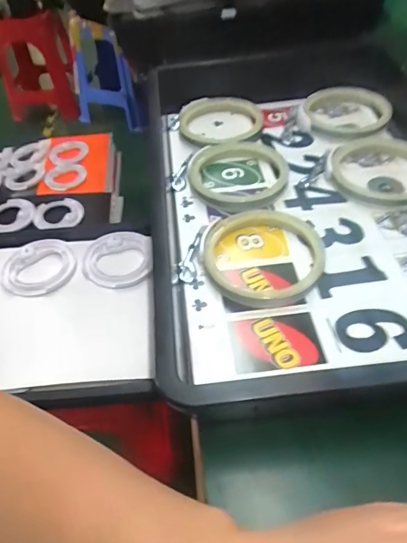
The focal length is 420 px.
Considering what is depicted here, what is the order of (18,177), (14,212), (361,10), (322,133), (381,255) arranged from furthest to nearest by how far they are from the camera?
(18,177) > (14,212) > (361,10) > (322,133) > (381,255)

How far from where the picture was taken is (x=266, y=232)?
48.4 cm

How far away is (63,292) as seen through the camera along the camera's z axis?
0.751 m

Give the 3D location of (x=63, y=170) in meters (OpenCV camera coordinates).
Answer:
(-0.470, -0.338, 1.417)

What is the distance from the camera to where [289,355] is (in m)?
0.377

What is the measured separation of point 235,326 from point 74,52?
1998mm

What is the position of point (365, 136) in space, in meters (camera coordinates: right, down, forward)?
(0.221, -0.185, 0.582)

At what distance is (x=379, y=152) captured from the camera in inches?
22.65

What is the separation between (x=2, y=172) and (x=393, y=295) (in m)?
1.378

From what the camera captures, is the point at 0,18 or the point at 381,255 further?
the point at 0,18

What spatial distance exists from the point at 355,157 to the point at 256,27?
499 millimetres

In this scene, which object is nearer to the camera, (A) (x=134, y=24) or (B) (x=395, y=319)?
(B) (x=395, y=319)

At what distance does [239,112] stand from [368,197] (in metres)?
0.269

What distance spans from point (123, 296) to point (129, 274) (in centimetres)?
4.2

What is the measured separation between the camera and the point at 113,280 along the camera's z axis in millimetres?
742

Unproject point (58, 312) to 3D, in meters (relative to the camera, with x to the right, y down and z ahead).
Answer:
(-0.268, 0.076, 0.777)

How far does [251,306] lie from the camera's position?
415 millimetres

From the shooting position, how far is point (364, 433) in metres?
0.337

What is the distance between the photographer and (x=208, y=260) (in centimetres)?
44.4

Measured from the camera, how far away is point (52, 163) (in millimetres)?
1370

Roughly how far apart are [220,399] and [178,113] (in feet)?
1.663

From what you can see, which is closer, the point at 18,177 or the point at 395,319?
the point at 395,319

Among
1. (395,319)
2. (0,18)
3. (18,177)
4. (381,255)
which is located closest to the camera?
(395,319)
